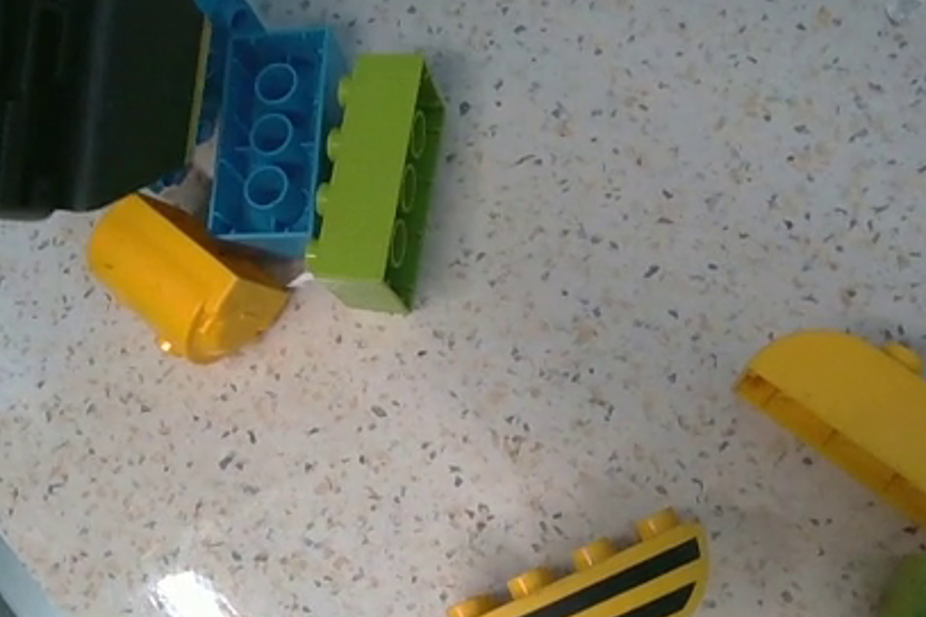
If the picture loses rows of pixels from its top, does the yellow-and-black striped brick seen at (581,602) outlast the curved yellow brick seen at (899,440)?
yes
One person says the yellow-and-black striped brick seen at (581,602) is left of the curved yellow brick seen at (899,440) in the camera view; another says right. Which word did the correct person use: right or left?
left
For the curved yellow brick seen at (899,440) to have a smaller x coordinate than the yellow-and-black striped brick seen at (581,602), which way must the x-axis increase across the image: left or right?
left
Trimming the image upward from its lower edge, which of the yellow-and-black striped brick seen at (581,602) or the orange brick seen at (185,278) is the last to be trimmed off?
the orange brick
